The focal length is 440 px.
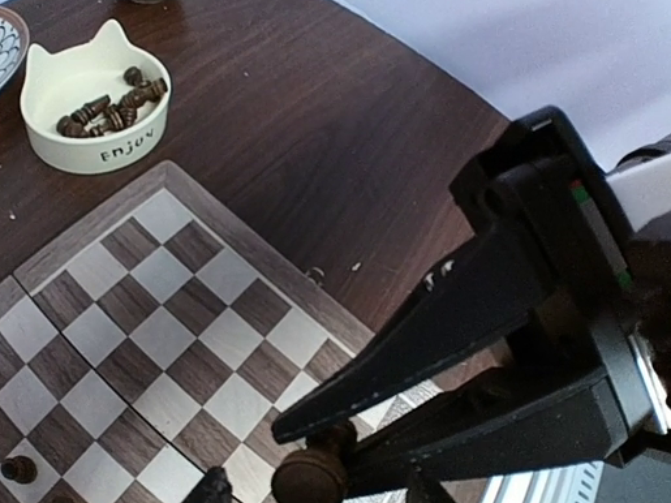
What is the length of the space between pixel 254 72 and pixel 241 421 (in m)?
0.345

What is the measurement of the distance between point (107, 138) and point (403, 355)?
0.921 feet

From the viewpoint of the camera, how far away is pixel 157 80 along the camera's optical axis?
0.327m

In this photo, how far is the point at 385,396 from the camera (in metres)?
0.098

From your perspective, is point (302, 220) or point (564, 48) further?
point (564, 48)

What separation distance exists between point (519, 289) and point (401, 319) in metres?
0.028

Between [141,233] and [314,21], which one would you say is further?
[314,21]

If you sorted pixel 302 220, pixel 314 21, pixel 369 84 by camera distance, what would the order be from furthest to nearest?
pixel 314 21, pixel 369 84, pixel 302 220

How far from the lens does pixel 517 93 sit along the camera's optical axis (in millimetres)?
585

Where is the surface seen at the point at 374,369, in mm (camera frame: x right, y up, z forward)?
(9, -27, 98)

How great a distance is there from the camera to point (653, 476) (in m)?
0.352

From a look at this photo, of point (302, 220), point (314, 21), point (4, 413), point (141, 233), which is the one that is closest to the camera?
point (4, 413)

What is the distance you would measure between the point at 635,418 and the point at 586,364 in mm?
19

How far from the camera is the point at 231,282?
279mm

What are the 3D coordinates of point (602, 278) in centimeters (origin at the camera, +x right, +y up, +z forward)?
(6.1, -0.6, 8.7)

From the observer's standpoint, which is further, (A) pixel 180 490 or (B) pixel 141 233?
(B) pixel 141 233

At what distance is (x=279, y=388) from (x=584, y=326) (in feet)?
0.666

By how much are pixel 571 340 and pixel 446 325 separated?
32 mm

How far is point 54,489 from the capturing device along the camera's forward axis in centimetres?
17.9

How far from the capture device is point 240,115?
390mm

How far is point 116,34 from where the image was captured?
1.053 feet

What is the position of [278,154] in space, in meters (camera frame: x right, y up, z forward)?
(-0.050, 0.086, 0.381)

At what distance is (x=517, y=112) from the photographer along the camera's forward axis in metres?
0.607
